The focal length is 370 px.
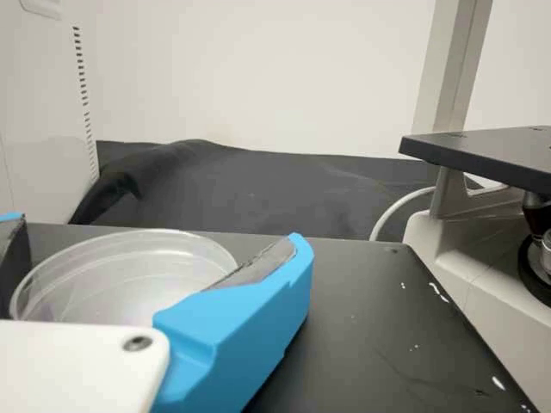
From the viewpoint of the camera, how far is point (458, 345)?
16.1cm

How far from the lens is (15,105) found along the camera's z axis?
0.417m

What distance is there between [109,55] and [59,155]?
66.8cm

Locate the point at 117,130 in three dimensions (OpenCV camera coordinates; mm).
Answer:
(-479, -228, 1142)

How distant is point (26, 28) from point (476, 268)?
20.40 inches

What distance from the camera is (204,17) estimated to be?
987mm

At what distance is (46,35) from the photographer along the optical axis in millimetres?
470

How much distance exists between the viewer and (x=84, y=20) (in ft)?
3.358

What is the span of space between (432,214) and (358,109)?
791 mm

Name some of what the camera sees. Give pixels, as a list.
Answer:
- clear round plastic petri dish (121, 269)

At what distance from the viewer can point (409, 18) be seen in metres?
0.925

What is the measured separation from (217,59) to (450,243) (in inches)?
35.17

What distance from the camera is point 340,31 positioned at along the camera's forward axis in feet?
3.146

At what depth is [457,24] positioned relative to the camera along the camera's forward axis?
28.7 cm

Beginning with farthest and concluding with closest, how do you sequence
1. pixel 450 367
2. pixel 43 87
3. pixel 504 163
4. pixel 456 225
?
pixel 43 87 → pixel 456 225 → pixel 504 163 → pixel 450 367

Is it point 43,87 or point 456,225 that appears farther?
point 43,87

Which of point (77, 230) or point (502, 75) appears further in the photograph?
point (502, 75)

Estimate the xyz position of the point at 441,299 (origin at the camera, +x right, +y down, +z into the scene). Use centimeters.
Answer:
(8.4, 4.8, 19.1)
